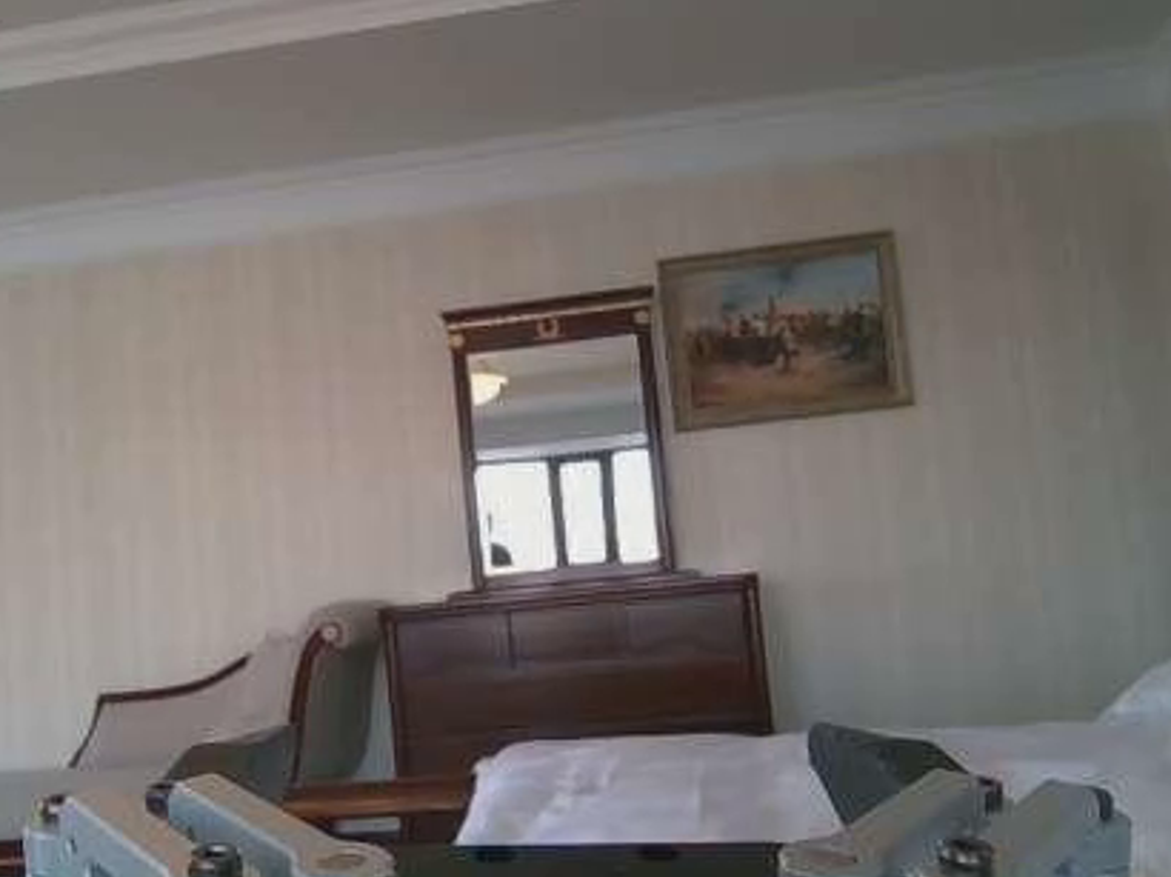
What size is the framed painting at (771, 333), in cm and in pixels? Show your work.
Real size ≈ 78.2 cm
Opposite edges: (666, 346), (901, 318)
Size in the image = √((901 − 666)² + (346 − 318)²) = 237 px
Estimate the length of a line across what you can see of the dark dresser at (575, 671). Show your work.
Real size ≈ 110.5 cm
Opposite edges: (391, 691), (760, 652)
Size in the image = √((760 − 391)² + (691 − 652)²) = 371 px
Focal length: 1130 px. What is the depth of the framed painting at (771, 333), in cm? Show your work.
Distance = focal length × real size ÷ size in the image = 1130 × 78.2 ÷ 237 = 372.9 cm
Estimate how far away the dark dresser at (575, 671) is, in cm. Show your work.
Distance = focal length × real size ÷ size in the image = 1130 × 110.5 ÷ 371 = 336.6 cm
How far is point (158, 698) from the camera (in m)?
3.888
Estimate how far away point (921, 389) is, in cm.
371.5
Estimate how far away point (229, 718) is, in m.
3.570
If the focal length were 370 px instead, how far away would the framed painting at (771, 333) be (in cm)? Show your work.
Distance = focal length × real size ÷ size in the image = 370 × 78.2 ÷ 237 = 122.1 cm
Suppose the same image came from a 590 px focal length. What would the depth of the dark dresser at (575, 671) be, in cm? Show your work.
Distance = focal length × real size ÷ size in the image = 590 × 110.5 ÷ 371 = 175.7 cm
